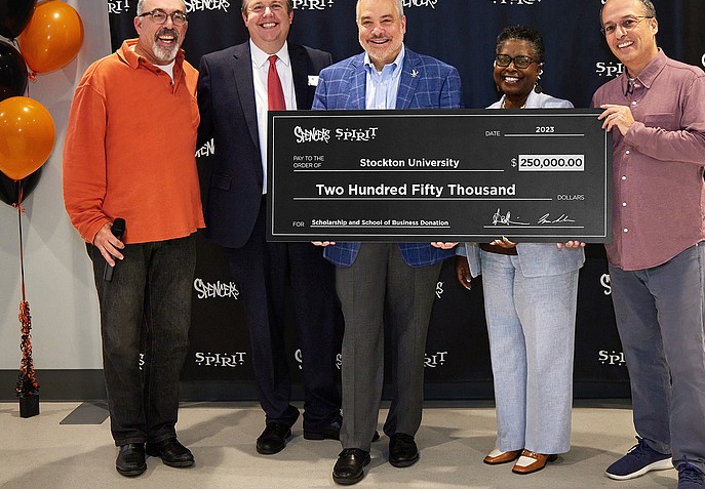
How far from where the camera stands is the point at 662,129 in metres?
2.86

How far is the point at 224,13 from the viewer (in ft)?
13.3

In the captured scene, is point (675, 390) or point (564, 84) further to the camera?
point (564, 84)

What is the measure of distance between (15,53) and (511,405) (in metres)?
2.68

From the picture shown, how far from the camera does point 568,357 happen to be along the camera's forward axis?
320 centimetres

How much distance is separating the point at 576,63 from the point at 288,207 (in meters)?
1.72

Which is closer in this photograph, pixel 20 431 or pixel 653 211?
pixel 653 211

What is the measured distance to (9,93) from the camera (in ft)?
12.8

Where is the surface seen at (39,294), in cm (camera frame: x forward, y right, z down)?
(429, -156, 25)

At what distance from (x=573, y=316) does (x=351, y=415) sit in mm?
919

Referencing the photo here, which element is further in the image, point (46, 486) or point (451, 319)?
point (451, 319)

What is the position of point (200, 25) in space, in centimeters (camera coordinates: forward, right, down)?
(407, -72, -104)

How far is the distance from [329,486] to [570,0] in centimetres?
243

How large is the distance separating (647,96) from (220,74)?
5.43 feet

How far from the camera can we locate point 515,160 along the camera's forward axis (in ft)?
9.89

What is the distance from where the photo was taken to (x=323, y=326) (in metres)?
3.60

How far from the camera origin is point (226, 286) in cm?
419

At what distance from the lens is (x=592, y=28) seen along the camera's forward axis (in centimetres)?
397

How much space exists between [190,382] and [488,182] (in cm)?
200

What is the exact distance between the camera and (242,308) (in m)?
4.20

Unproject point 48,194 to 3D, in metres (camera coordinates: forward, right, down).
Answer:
(4.22, -1.49, -0.25)
